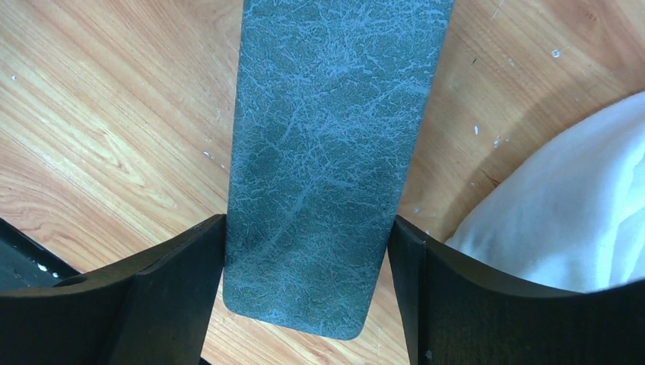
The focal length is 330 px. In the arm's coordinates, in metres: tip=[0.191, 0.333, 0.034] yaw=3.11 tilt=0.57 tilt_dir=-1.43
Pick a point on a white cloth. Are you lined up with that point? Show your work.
White cloth: pixel (554, 230)
Where the gripper would land: (306, 223)
Gap right in the picture ≈ 0.087 m
Gap up in the picture ≈ 0.016 m (measured parallel to the ground, though from here the point appears below the landing spot)
Picture right, in the arm's axes = (cos(yaw), sin(yaw)) = (cos(3.11), sin(3.11)) = (-1.000, 0.032)
Picture up, in the arm's axes = (-sin(yaw), cos(yaw)) = (-0.032, -1.000)
Move = gap right × picture right + gap up × picture up = 0.087 × (-1.000, 0.032) + 0.016 × (-0.032, -1.000) = (-0.088, -0.013) m
Target = tip + move = (0.191, 0.333) + (-0.088, -0.013) = (0.103, 0.320) m
Distance to move = √((-0.088)² + (-0.013)²) = 0.089 m
Lined up (within 0.02 m)? 0.089 ≥ 0.02, so no
